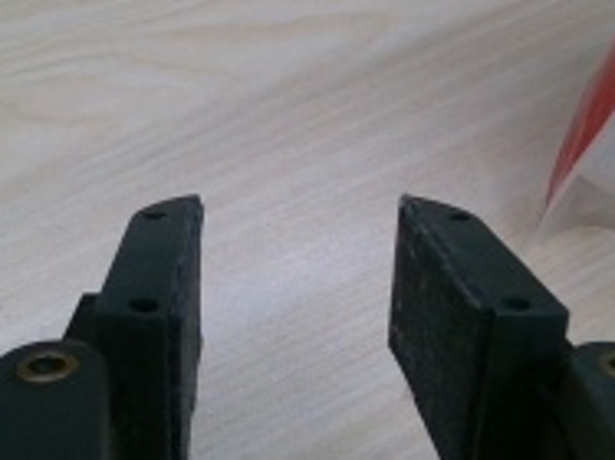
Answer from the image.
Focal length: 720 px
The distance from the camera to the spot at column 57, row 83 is 19.1 centimetres.
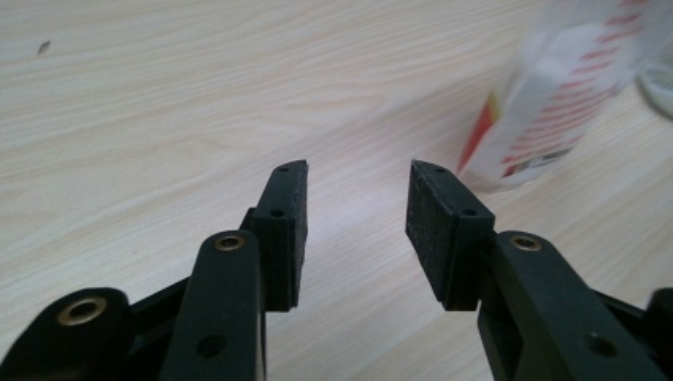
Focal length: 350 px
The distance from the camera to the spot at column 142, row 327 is 6.5 centimetres.
